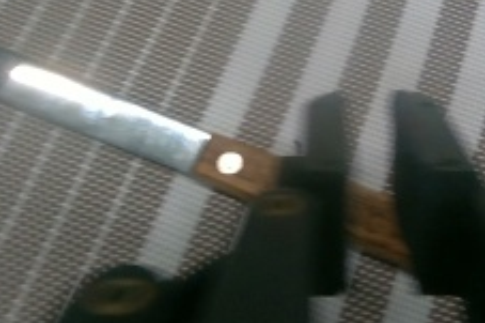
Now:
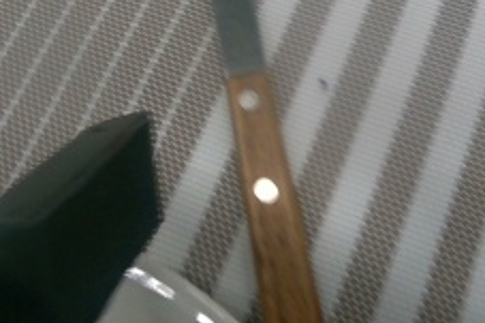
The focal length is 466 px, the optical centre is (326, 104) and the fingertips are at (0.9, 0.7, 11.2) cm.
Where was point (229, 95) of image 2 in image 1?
[198, 175]
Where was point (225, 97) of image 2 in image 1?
[193, 179]
